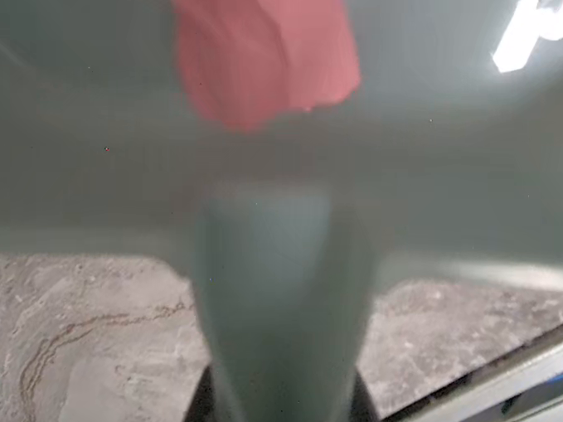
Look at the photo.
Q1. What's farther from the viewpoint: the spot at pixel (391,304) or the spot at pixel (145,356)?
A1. the spot at pixel (145,356)

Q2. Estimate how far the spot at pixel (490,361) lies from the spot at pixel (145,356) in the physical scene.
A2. around 11.5 cm

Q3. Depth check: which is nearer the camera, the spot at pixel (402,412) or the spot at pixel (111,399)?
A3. the spot at pixel (402,412)

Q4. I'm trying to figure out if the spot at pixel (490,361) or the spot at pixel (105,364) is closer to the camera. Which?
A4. the spot at pixel (490,361)

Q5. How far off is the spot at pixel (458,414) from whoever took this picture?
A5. around 19.1 cm

